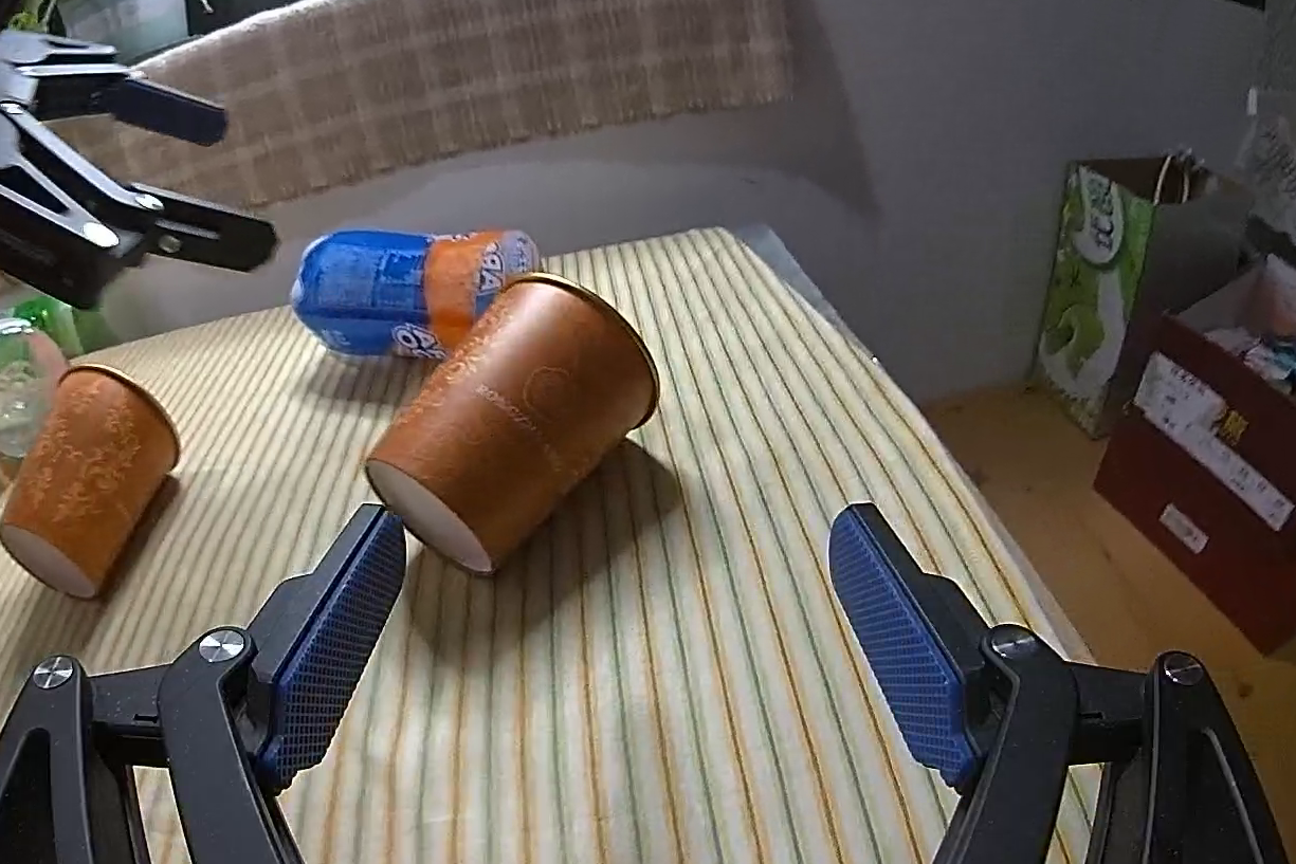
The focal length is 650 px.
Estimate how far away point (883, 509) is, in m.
0.201
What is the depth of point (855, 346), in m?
0.280
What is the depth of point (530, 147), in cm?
42.7
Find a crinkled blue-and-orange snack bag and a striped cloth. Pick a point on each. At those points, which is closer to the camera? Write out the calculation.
Crinkled blue-and-orange snack bag: pixel (408, 291), depth ≈ 28.0 cm
Striped cloth: pixel (632, 746), depth ≈ 14.4 cm
Compare the depths: 14.4 < 28.0
Closer to the camera: striped cloth
